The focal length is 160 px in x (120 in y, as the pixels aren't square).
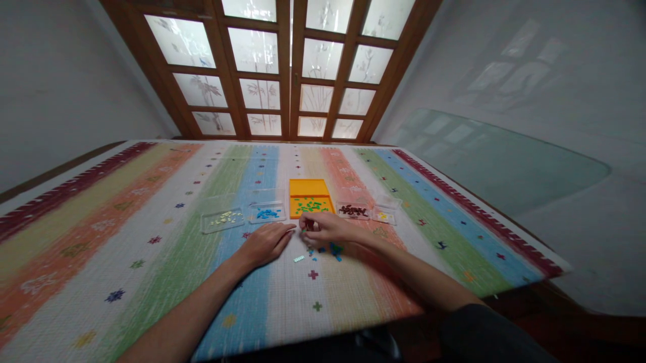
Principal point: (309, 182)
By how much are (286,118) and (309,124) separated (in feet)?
1.127

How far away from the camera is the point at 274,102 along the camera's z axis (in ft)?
6.028

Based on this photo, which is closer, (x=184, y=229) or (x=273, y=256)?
(x=273, y=256)

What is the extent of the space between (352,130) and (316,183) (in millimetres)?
2137

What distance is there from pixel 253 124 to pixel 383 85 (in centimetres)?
168.6

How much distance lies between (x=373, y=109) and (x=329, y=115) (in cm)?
60.1

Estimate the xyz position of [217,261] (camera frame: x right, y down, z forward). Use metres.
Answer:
(-0.193, 0.219, 0.329)

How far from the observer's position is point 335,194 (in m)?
0.533

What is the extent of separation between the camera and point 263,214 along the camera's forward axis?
0.435 meters

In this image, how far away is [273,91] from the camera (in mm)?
1709

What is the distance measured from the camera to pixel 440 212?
51.3 cm

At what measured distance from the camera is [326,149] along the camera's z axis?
32.13 inches

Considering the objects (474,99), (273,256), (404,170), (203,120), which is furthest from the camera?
(203,120)

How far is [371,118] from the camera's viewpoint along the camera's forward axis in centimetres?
217.6

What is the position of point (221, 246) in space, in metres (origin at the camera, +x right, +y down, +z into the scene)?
(-0.199, 0.193, 0.355)

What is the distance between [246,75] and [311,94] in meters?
0.702

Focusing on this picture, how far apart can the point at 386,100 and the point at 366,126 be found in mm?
439

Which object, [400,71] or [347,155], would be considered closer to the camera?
[347,155]

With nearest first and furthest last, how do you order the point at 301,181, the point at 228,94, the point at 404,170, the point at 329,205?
the point at 329,205, the point at 301,181, the point at 404,170, the point at 228,94

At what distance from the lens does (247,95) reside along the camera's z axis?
1750 mm

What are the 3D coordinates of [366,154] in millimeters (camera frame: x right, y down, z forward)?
(300, -190, 817)

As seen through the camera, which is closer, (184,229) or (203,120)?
(184,229)

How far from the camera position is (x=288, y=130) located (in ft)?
7.120
